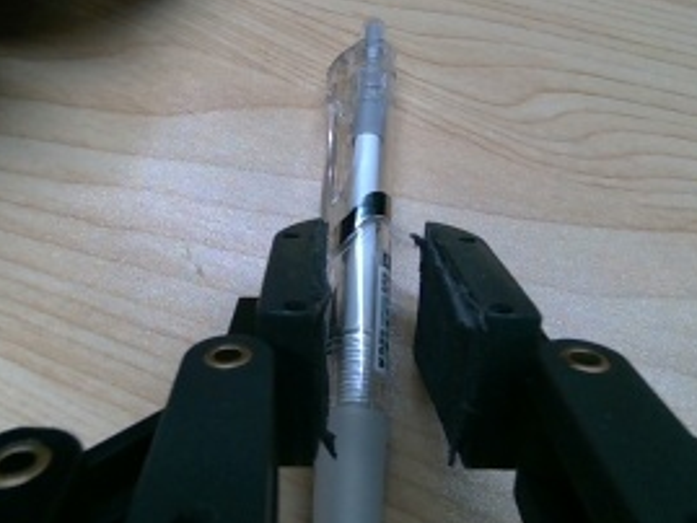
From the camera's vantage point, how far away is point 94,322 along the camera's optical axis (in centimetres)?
10.9

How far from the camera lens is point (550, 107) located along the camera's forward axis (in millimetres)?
140

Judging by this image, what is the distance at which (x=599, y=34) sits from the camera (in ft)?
0.497

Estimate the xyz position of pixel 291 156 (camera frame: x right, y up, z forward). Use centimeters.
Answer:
(-1.3, 2.4, 12.9)

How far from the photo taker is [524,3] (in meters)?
0.156

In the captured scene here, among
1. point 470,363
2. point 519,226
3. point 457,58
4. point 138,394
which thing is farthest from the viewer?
point 457,58

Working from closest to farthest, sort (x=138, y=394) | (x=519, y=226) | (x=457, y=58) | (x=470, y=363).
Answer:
1. (x=470, y=363)
2. (x=138, y=394)
3. (x=519, y=226)
4. (x=457, y=58)

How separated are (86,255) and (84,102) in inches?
1.66

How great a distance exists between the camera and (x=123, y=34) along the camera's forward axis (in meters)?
0.144

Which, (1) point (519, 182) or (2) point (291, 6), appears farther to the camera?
(2) point (291, 6)

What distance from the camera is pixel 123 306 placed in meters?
0.111

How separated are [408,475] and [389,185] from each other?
53 mm

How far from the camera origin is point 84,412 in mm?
102

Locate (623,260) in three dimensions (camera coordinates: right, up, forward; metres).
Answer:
(0.058, 0.000, 0.122)

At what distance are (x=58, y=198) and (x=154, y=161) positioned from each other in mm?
22

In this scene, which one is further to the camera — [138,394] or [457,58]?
[457,58]

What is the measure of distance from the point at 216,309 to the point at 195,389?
0.165 feet

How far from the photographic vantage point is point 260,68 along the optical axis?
140mm

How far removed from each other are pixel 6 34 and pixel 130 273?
0.081 metres

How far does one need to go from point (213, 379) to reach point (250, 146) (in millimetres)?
77

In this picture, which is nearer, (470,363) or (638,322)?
(470,363)

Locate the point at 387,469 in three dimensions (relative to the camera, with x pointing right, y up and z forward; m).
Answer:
(0.007, -0.036, 0.098)

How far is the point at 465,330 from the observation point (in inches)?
2.91
